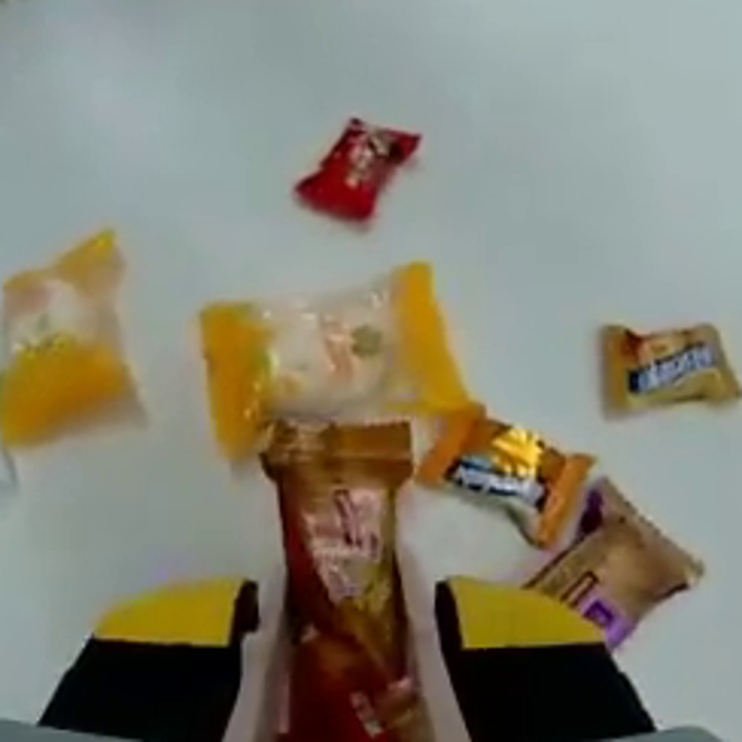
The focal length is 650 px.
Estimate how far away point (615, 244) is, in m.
0.207
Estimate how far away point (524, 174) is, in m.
0.230
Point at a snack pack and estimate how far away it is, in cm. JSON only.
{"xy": [342, 472], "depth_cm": 14.1}
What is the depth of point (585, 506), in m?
0.154
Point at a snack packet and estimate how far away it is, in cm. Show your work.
Pixel: (360, 351)
Endpoints: (209, 384), (443, 334)
Size in pixels = √((443 - 209)² + (384 - 334)²) = 239 px
Physical size ≈ 6.9 cm
Depth = focal length × physical size / size in pixels = 650 × 6.9 / 239 = 18.8 cm
